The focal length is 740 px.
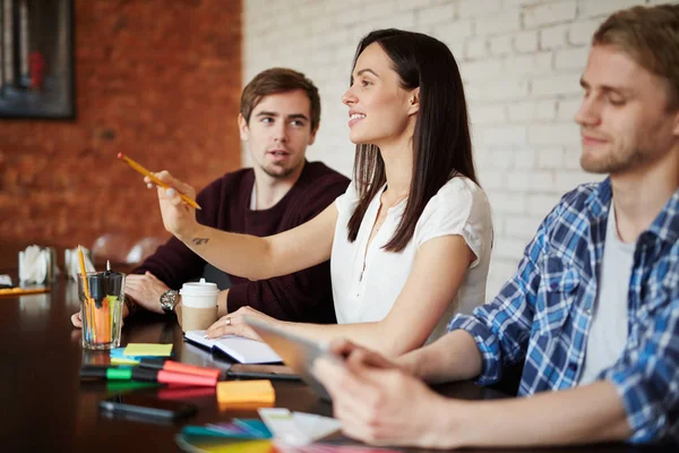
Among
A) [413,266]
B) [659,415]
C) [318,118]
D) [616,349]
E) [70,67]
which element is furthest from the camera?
[70,67]

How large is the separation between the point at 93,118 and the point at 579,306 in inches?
155

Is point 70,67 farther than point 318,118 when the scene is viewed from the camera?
Yes

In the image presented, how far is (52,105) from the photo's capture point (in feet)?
14.5

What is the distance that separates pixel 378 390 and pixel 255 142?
1680 mm

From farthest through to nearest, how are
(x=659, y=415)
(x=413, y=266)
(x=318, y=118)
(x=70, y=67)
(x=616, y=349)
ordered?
(x=70, y=67) > (x=318, y=118) > (x=413, y=266) > (x=616, y=349) > (x=659, y=415)

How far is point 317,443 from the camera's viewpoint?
3.11 feet

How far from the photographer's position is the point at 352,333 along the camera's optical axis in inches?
60.8

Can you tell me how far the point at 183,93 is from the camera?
4.90 m

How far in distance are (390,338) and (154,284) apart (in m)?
0.75

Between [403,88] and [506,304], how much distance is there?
2.03 feet

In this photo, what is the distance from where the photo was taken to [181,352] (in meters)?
1.45

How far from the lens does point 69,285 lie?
7.75 feet

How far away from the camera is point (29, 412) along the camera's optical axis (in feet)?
3.58

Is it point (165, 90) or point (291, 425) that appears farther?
point (165, 90)

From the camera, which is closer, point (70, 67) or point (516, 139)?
point (516, 139)

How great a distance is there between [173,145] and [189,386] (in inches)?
152

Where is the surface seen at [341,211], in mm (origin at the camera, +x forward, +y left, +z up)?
(1964, -4, 40)

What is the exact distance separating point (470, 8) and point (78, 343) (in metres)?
2.28

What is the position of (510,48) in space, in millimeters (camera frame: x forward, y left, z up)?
(2922, -676, 703)

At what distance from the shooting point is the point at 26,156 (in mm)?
4391

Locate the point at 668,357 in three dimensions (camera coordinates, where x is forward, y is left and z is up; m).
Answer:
(0.99, -0.44, -0.17)

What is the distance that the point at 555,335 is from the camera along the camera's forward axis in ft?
4.29
